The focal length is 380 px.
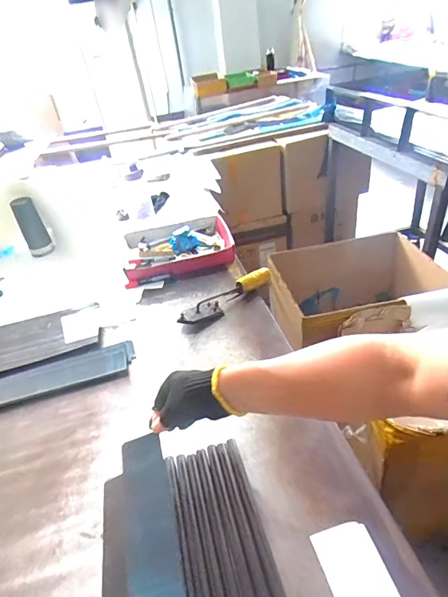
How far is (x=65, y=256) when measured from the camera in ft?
4.090

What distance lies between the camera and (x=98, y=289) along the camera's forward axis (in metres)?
1.048

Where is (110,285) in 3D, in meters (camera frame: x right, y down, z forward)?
(-0.309, -0.036, 1.051)

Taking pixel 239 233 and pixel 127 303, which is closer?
pixel 127 303

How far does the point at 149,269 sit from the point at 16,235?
23.91 inches

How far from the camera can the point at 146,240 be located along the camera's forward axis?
121.2cm

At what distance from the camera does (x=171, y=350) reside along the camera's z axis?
83.4 centimetres

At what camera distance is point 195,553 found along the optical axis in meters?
0.476

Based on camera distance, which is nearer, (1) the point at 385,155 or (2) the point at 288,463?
(2) the point at 288,463

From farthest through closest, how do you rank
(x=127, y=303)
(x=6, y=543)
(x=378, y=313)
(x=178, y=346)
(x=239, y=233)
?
(x=239, y=233), (x=378, y=313), (x=127, y=303), (x=178, y=346), (x=6, y=543)

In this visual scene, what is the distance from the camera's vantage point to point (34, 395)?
2.488 ft

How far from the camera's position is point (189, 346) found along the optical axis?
843mm

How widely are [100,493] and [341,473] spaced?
362 millimetres

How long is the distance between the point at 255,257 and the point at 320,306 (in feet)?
2.199

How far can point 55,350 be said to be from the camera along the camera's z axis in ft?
2.750

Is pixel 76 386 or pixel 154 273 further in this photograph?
pixel 154 273

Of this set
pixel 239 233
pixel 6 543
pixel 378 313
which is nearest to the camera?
pixel 6 543

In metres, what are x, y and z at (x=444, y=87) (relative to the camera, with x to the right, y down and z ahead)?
(1.104, -1.058, 1.926)

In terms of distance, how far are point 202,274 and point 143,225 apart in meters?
0.397

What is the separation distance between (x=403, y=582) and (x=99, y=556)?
0.379 metres

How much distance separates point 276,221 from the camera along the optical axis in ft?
6.808

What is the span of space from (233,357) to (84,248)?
0.730 m

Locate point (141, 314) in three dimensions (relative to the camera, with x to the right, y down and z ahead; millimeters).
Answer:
(-201, 40, 940)
